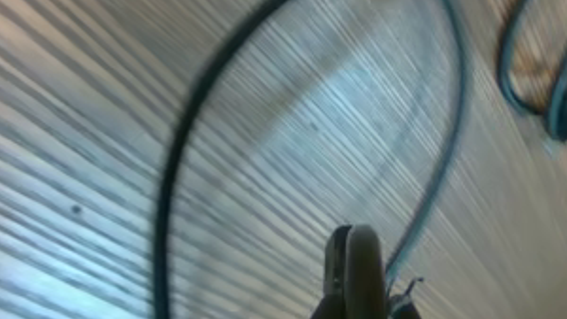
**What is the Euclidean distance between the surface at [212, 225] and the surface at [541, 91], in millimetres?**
about 192 millimetres

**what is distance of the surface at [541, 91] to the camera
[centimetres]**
about 32.7 centimetres

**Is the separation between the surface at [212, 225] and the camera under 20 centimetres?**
nope

